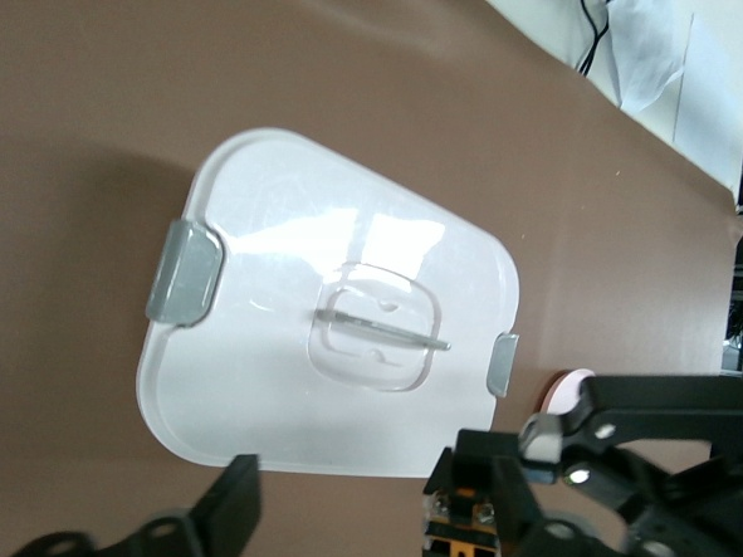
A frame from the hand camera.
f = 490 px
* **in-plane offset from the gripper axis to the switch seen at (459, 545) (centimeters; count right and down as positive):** (+3.1, +3.0)
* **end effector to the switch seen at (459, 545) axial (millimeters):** 18
